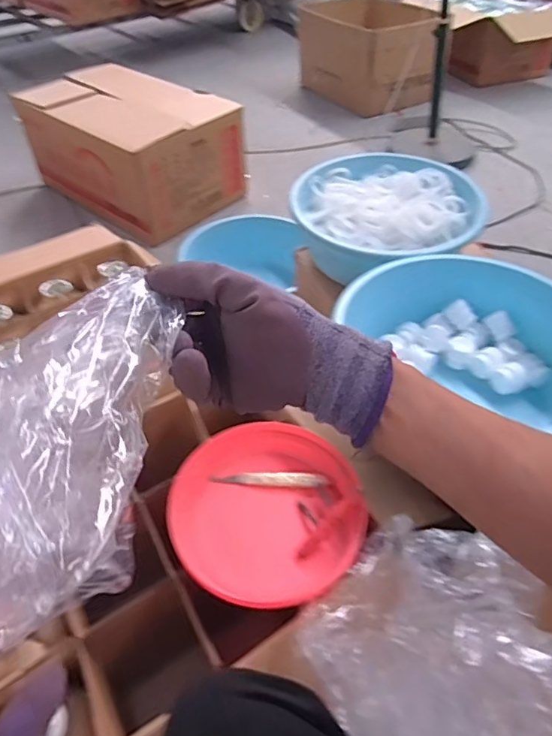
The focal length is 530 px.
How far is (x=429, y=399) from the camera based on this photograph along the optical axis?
302mm

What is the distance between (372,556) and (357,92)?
209.0 cm

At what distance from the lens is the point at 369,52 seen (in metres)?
1.969

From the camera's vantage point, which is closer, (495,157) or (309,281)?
(309,281)

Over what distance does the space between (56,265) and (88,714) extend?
786mm

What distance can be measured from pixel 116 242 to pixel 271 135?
51.38 inches

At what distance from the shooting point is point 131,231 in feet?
5.222

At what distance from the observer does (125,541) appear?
0.442m

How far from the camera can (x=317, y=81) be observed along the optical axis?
2328 mm

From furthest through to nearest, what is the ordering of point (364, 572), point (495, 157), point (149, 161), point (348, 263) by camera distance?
point (495, 157), point (149, 161), point (348, 263), point (364, 572)

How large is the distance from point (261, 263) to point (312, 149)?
86.2 centimetres

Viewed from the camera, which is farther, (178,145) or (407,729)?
(178,145)

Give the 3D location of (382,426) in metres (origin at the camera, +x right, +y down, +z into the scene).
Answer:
(0.060, 0.031, 0.304)

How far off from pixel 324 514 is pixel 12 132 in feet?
7.444

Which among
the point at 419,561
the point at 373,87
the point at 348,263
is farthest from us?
the point at 373,87

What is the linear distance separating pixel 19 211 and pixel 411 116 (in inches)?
56.02

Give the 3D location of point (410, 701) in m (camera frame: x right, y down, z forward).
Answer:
(0.132, 0.322, 0.558)

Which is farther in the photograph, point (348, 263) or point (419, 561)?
point (348, 263)

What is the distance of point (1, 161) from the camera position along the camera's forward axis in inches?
79.46

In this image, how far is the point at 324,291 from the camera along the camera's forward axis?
0.996 meters

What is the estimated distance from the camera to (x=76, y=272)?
3.563 feet

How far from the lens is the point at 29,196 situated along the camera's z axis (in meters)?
1.766

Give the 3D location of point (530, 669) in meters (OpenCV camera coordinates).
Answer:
(0.213, 0.249, 0.472)
